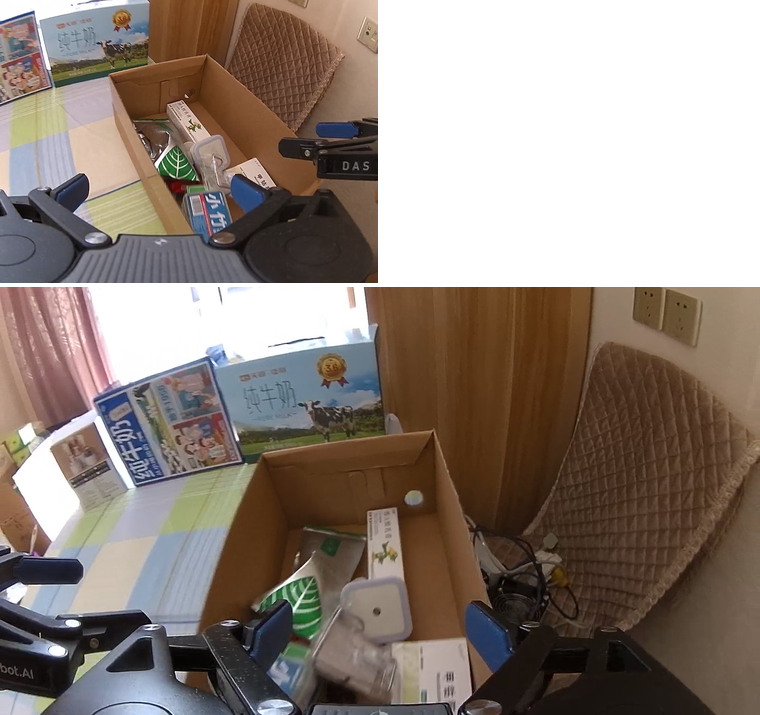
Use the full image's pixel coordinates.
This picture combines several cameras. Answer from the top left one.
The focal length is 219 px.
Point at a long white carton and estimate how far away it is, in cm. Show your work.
Pixel: (188, 122)
Opposite edges: (177, 129), (195, 115)
Apparent size = sqrt((195 - 177)^2 + (129 - 115)^2) = 23 px
Physical size ≈ 4.6 cm
Depth = focal length * physical size / apparent size = 219 * 4.6 / 23 = 43.8 cm
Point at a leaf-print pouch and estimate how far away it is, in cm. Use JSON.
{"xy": [175, 166], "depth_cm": 32.6}
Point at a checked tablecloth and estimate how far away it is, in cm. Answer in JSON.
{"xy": [19, 147], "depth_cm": 40.1}
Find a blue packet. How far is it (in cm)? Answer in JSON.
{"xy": [208, 213], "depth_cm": 24.5}
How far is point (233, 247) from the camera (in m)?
0.056
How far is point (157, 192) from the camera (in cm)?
27.3
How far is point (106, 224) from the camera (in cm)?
31.3
